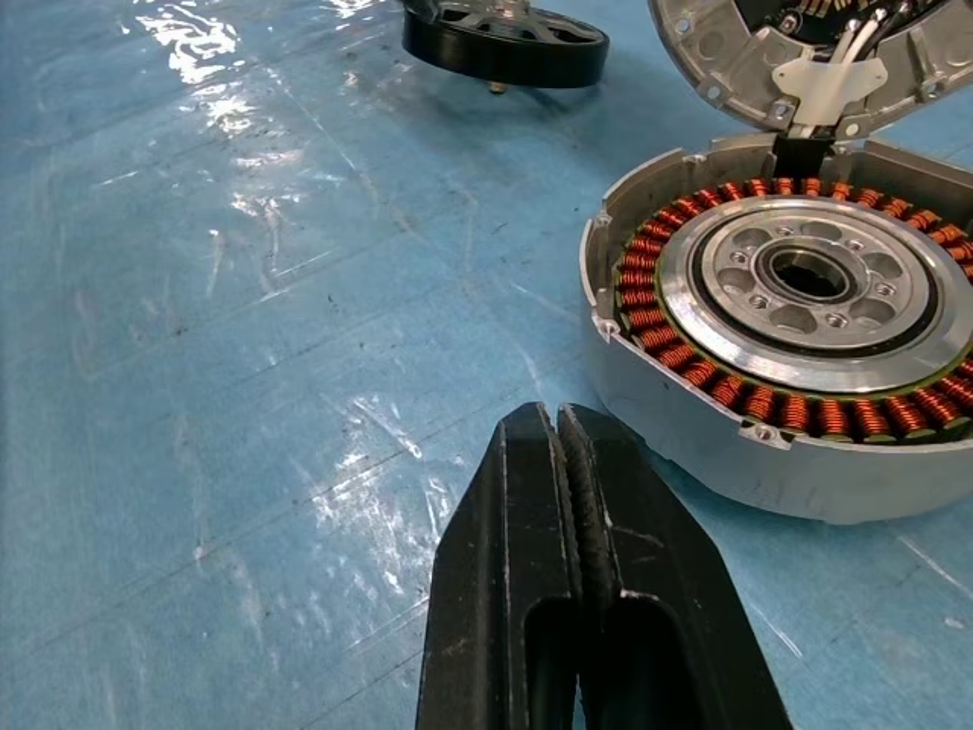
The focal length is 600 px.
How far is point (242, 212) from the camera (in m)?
0.218
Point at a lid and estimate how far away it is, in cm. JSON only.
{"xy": [808, 46], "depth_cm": 14.0}
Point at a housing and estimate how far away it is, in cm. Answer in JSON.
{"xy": [791, 329], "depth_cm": 12.4}
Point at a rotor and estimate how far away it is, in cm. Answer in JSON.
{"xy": [502, 38], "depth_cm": 21.1}
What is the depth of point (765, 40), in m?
0.141
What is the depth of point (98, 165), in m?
0.255
